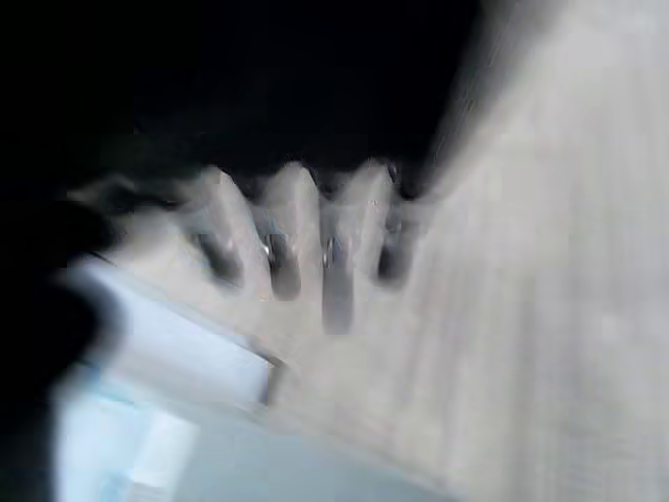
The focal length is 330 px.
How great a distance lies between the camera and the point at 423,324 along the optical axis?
611mm

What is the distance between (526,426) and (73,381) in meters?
0.542

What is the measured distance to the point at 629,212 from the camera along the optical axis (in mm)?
521

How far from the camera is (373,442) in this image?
0.492 metres

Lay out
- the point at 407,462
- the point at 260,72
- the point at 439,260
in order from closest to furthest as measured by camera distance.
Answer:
the point at 260,72, the point at 407,462, the point at 439,260

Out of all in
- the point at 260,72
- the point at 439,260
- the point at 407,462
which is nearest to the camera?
the point at 260,72

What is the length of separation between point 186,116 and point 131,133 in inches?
0.43

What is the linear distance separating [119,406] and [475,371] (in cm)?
49.3

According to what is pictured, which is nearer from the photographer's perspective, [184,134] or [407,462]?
[184,134]

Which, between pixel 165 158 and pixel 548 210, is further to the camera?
pixel 548 210

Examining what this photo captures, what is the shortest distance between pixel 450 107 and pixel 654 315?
0.583 metres

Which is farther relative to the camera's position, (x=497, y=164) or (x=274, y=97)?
(x=497, y=164)

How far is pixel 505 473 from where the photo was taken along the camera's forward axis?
44.9 cm

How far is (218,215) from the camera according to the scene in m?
0.497

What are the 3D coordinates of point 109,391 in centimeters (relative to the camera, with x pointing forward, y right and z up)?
(27.1, -17.0, -10.1)

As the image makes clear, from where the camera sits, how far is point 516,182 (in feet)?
2.124

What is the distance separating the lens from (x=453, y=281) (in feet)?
2.031

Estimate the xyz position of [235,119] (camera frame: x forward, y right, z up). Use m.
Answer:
(0.070, -0.017, 0.032)

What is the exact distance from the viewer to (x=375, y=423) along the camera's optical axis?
49.9cm

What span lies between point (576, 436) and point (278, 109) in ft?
1.833

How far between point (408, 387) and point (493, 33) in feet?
1.840

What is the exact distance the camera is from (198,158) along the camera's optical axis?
73 millimetres

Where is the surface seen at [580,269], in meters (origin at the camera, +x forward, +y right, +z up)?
(0.520, 0.419, -0.001)
